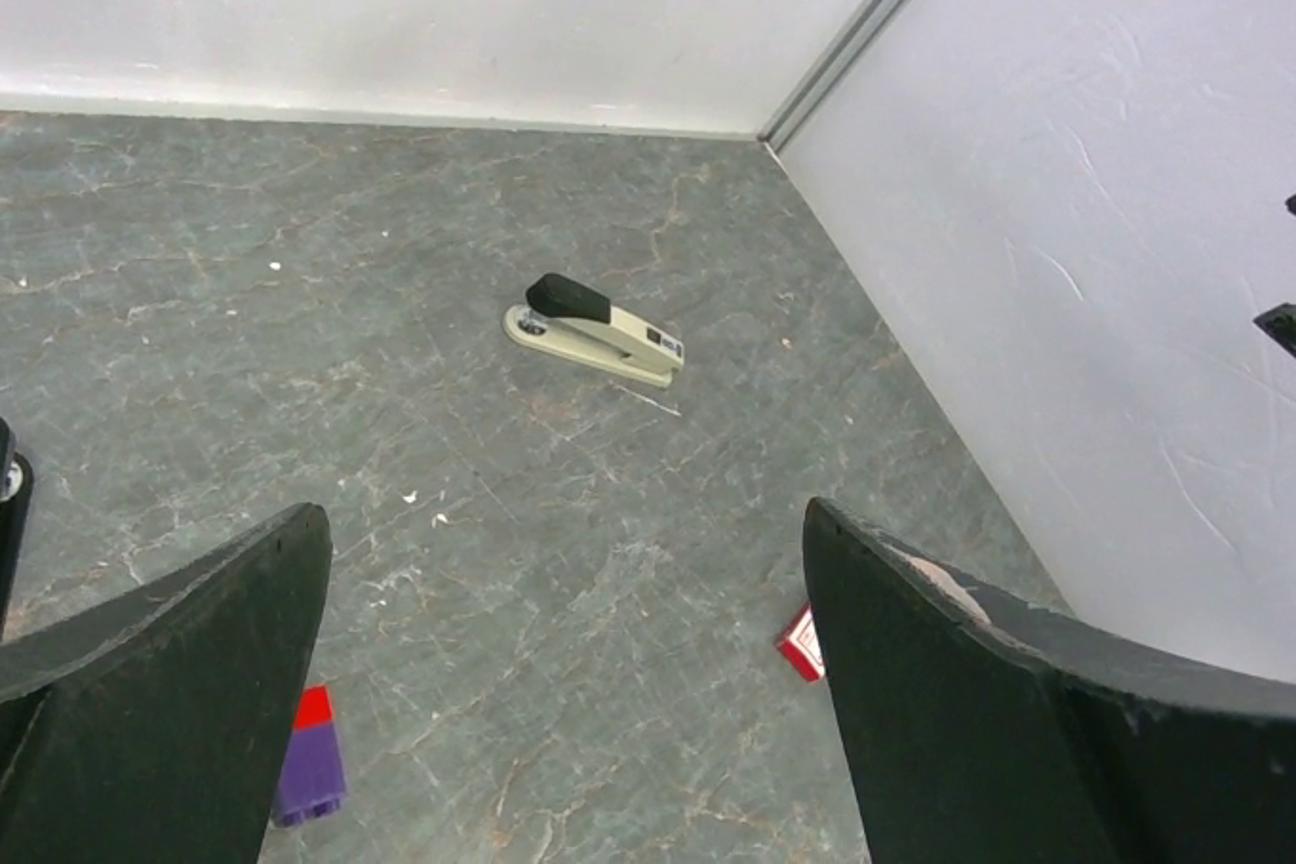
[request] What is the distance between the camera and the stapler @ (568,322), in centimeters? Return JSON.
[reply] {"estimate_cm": 65.2}
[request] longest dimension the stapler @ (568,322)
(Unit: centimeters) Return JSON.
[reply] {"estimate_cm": 13.8}
